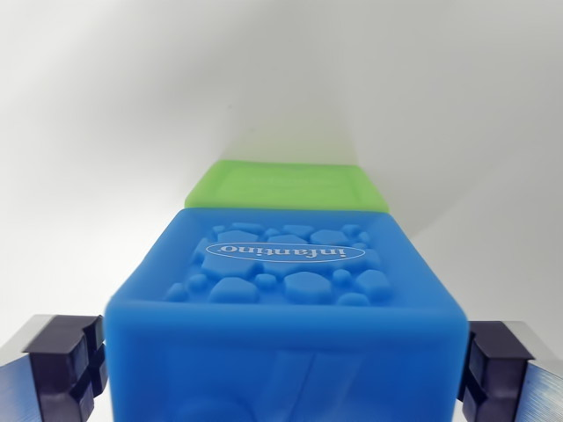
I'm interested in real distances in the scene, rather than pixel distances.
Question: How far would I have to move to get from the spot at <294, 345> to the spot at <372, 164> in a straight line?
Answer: 0.105 meters

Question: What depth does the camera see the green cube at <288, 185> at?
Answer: 0.136 meters

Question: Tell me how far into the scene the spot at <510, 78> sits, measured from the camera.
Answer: 0.154 meters

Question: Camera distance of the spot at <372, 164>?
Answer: 0.163 meters

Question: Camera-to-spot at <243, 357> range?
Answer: 0.070 meters

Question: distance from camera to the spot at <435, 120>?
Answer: 0.158 meters

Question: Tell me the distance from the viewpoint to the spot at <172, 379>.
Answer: 0.072 meters

